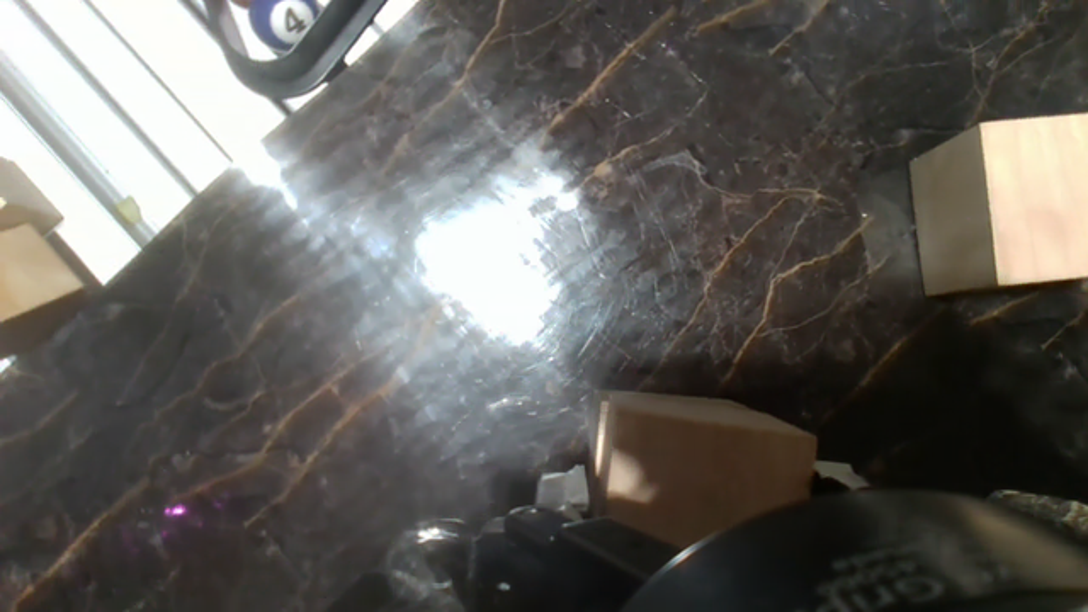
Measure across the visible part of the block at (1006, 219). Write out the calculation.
True span ≈ 5.0 cm
Opposite edges: (995, 121), (1014, 284)
Span in pixels = √((1014 - 995)² + (284 - 121)²) = 164 px
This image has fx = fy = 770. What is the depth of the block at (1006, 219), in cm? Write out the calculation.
Distance = focal length × true span / span in pixels = 770 × 5.0 / 164 = 23.5 cm
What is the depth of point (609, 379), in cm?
28.3
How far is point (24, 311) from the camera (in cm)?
25.8
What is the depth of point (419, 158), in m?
0.285
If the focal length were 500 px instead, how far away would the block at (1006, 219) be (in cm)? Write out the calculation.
Distance = focal length × true span / span in pixels = 500 × 5.0 / 164 = 15.2 cm
